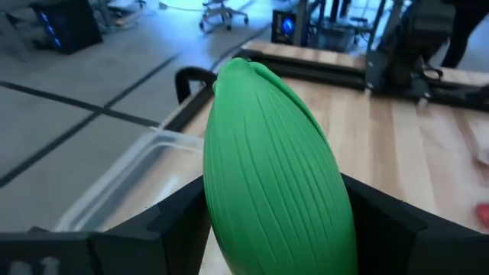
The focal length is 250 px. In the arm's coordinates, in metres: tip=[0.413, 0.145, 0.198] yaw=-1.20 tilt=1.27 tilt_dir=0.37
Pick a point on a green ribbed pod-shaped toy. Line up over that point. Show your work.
Green ribbed pod-shaped toy: at (277, 195)
Spot straight below the gripper: (269, 183)
Error right in the image ≈ -0.002 m
Error up in the image ≈ -0.029 m
Image right, in the arm's axes = (cos(yaw), sin(yaw)) = (cos(-1.20), sin(-1.20)) = (0.362, -0.932)
Image up, in the arm's axes = (-sin(yaw), cos(yaw)) = (0.932, 0.362)
Move = error right · image right + error up · image up = -0.002 · (0.362, -0.932) + (-0.029) · (0.932, 0.362) = (-0.028, -0.009) m
Target = tip + move = (0.413, 0.145) + (-0.028, -0.009) = (0.385, 0.136) m
Length of the move = √((-0.028)² + (-0.009)²) = 0.029 m
Already lined up (within 0.02 m)? 0.029 ≥ 0.02, so no
